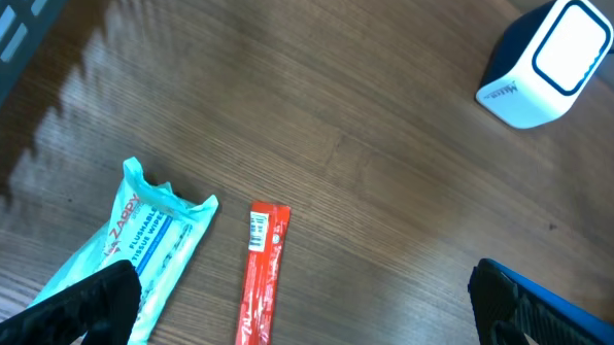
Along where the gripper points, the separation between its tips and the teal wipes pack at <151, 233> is 12.3 cm.
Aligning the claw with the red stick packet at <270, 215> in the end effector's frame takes 3.2 cm left and 10.2 cm down.
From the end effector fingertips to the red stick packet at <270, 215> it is 20.4 cm.
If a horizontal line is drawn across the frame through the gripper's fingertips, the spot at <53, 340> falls below it.
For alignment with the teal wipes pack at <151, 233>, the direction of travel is left.
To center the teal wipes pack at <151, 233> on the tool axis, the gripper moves 11.2 cm left and 8.2 cm down.
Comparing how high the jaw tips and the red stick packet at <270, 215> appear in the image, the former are lower.
